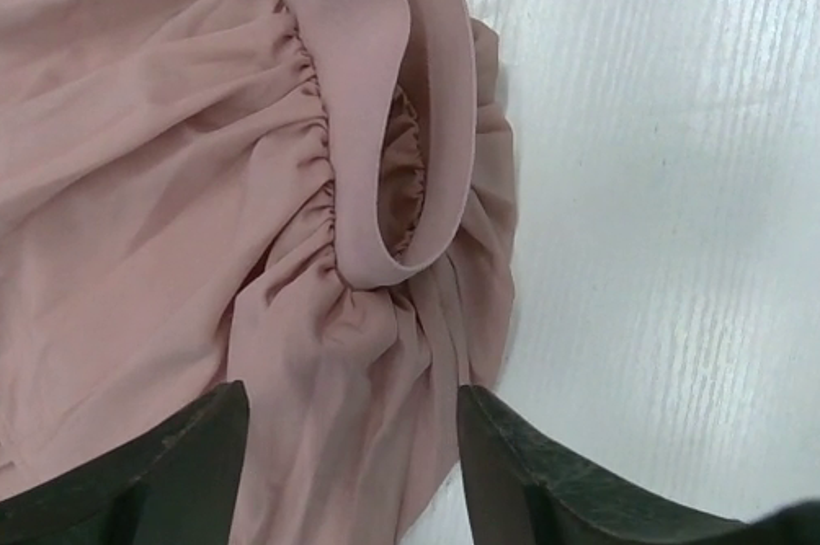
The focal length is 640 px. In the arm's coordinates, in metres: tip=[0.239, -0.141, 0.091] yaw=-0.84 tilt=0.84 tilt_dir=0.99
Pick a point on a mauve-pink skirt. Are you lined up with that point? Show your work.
Mauve-pink skirt: pixel (165, 162)
Where the gripper would land if lowered vertically: (412, 358)
Offset right in the picture ≈ -0.082 m
Offset up in the picture ≈ 0.066 m
Picture right, in the arm's axes = (cos(yaw), sin(yaw)) = (cos(-0.84), sin(-0.84)) = (0.667, -0.745)
Picture up, in the arm's axes = (-sin(yaw), cos(yaw)) = (0.745, 0.667)
Move = offset right × picture right + offset up × picture up = -0.082 × (0.667, -0.745) + 0.066 × (0.745, 0.667) = (-0.006, 0.105) m
Goal = tip + move = (0.239, -0.141) + (-0.006, 0.105) = (0.233, -0.036) m
Length of the move = √((-0.006)² + 0.105²) = 0.105 m
Lined up (within 0.02 m)? 0.105 ≥ 0.02, so no
